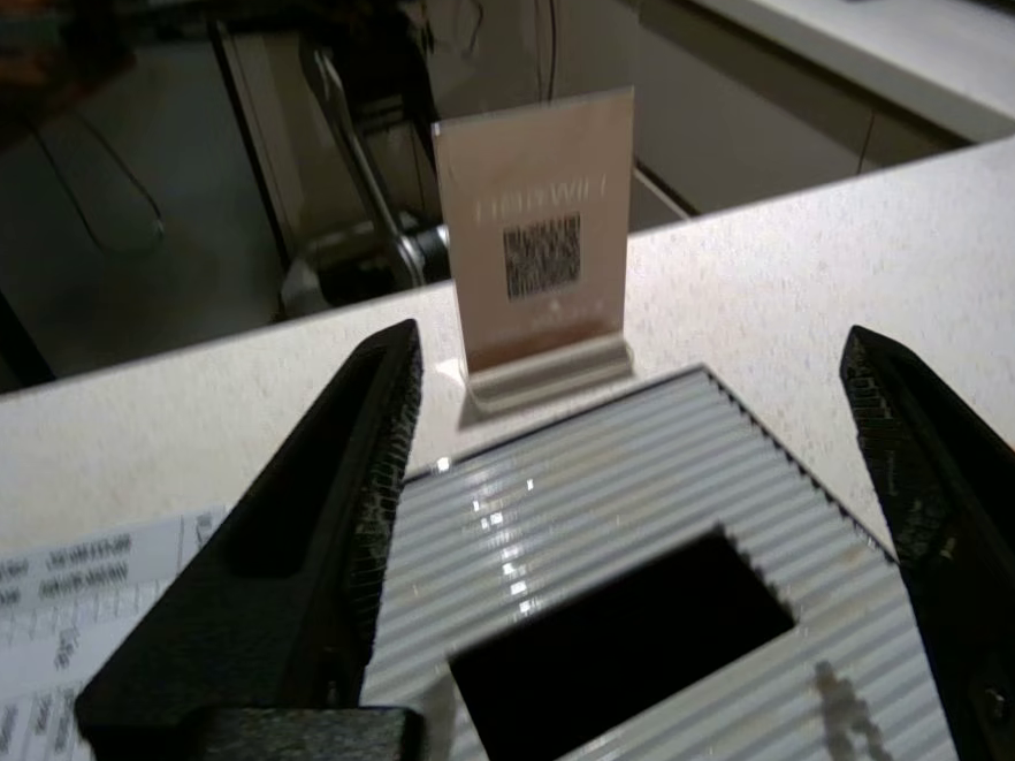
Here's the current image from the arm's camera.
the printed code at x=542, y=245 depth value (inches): 15.5
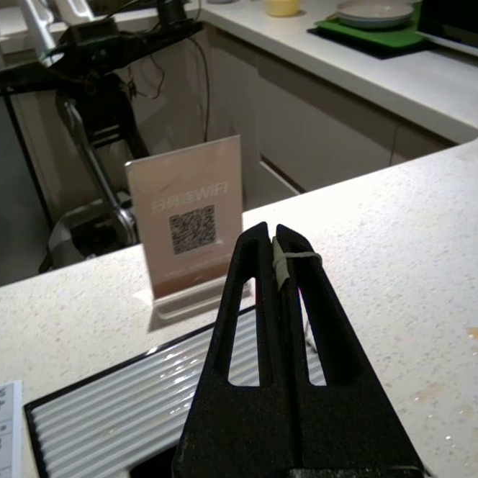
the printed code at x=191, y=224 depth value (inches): 16.8
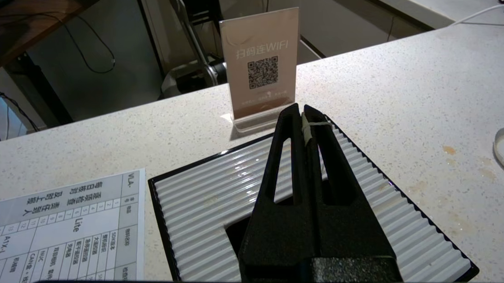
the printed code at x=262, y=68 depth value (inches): 15.4
